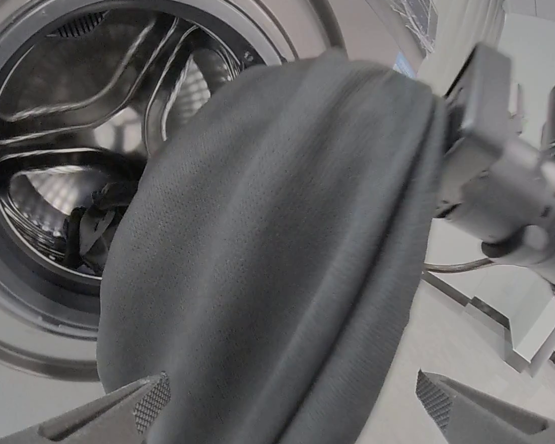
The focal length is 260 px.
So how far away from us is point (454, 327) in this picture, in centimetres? It's roughly 133.7 cm from the lens.
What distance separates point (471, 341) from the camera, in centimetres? Close to 124.6 cm.
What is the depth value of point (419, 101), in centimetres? About 8.1 cm.
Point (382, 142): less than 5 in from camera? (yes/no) Yes
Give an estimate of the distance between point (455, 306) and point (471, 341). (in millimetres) ~579 mm
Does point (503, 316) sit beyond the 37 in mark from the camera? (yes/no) Yes
